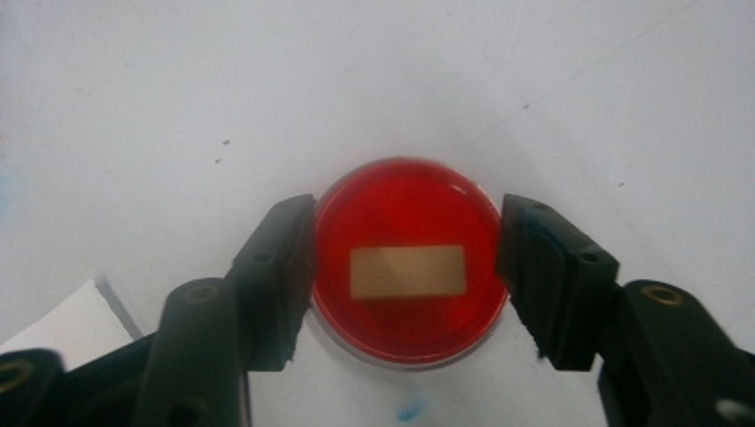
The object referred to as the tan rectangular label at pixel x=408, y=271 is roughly 3.6cm long.
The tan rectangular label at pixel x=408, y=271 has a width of 1.6cm.
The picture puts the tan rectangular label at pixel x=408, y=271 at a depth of 11.9cm.
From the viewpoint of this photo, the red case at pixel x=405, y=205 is 15.0cm away.
